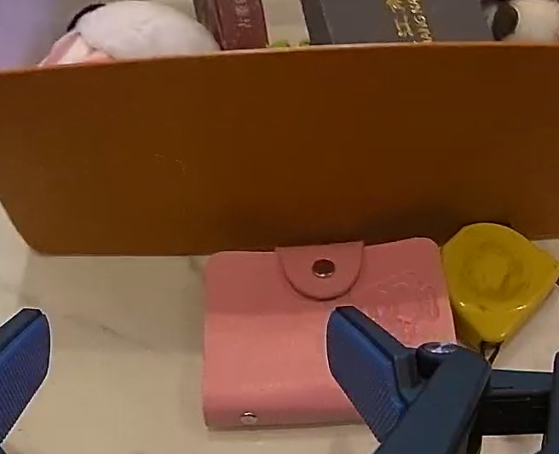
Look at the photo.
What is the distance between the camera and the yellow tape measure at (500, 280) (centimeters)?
25.9 cm
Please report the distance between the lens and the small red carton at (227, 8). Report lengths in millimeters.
303 mm
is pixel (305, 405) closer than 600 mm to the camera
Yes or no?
yes
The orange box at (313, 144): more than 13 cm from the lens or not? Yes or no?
yes
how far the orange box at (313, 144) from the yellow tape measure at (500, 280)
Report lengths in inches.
4.0 in
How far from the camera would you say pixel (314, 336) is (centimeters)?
25.0 cm
